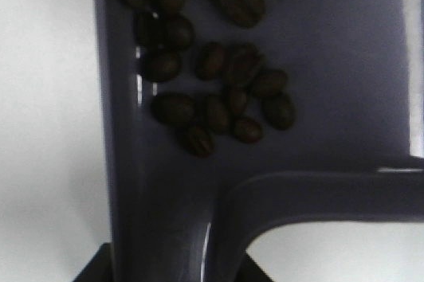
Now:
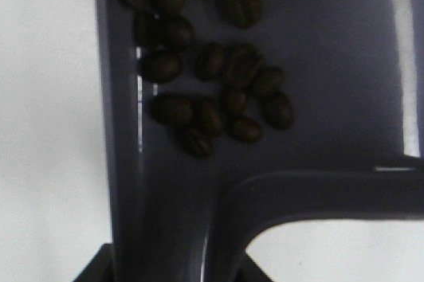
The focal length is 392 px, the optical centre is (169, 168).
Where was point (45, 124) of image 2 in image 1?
[4, 214]
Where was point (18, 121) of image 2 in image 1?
out of view
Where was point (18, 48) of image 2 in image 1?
out of view
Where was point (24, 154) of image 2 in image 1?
out of view
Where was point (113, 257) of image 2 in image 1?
on the gripper
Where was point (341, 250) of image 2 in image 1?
out of view
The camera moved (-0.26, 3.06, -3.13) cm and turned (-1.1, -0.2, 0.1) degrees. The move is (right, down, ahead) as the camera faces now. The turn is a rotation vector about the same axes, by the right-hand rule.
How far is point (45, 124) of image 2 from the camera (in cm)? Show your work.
Same point in image 1: (4, 214)
Lens distortion: small
Without the rotation = (4, 214) rotated by (1.1, 0.2, -0.1) degrees = (6, 207)
Parallax in y = 207 − 124 = 83 px
Pixels from centre = 207 − 168 = 39 px
Depth = (focal length × move down − pixels from centre × move ahead) ÷ parallax = (392 × 3.06 − 39 × (-3.13)) ÷ 83 = (1199.52 − (-122.07)) ÷ 83 = 1321.59 ÷ 83 = 15.9 cm
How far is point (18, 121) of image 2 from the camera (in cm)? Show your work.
Same point in image 1: out of view, so can't triangulate
Estimated depth ≈ 16.1 cm
